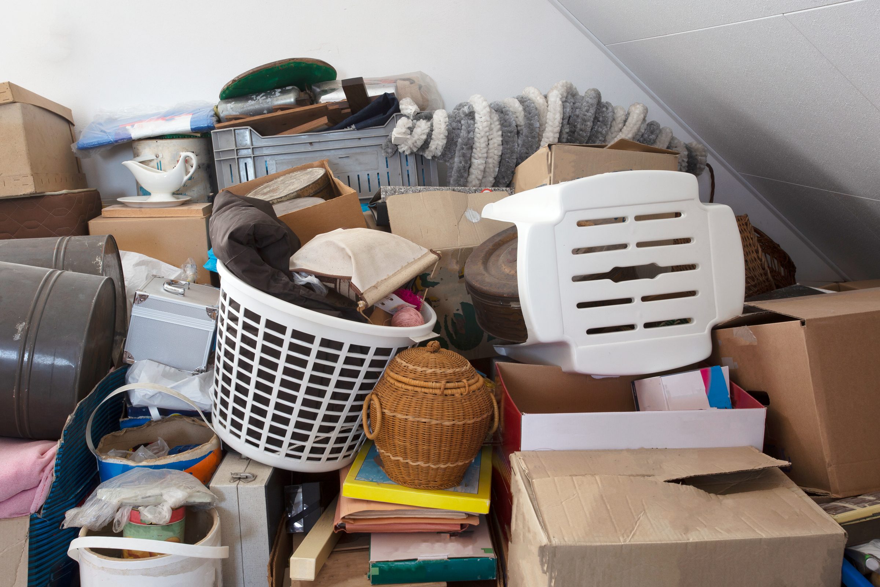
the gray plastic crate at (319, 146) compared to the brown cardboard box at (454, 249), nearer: The brown cardboard box.
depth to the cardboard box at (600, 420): 1.11 m.
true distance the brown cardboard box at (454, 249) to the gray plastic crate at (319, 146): 0.51 m.
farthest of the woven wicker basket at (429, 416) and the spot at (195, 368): The spot at (195, 368).
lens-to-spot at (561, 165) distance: 1.47 m.
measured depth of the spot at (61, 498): 1.21 m.
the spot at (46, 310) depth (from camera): 1.28 m.
